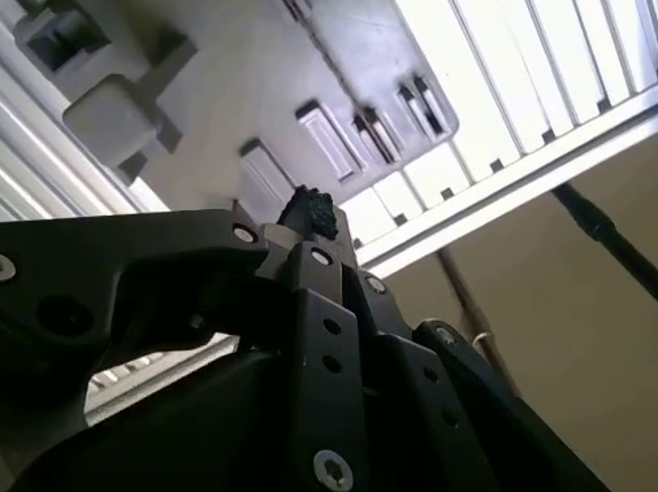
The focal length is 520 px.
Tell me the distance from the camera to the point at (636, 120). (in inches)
~14.6 in

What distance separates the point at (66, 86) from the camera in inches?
~12.7 in

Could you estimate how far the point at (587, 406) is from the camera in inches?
~66.3 in

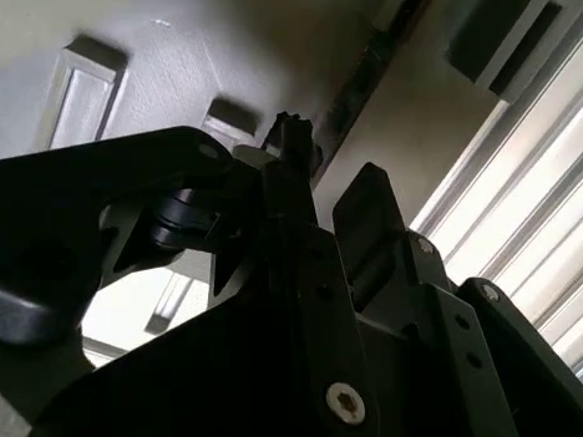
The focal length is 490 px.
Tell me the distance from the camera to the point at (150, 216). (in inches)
~4.0 in

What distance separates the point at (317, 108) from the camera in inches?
~6.6 in

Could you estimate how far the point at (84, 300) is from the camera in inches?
~2.7 in

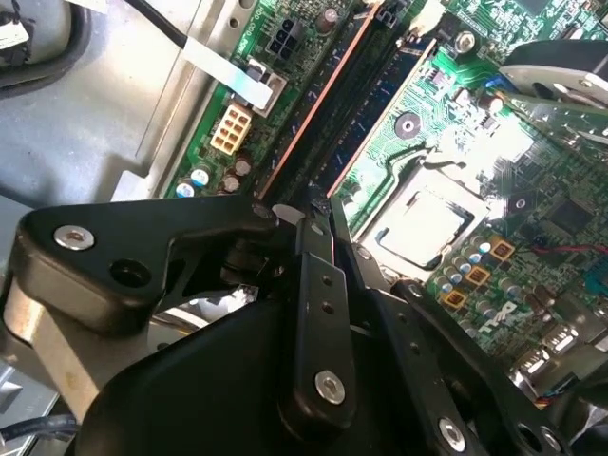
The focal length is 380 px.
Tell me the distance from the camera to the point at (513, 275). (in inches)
~8.3 in

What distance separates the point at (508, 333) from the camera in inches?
~9.2 in

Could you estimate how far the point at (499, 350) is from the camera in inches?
~9.4 in

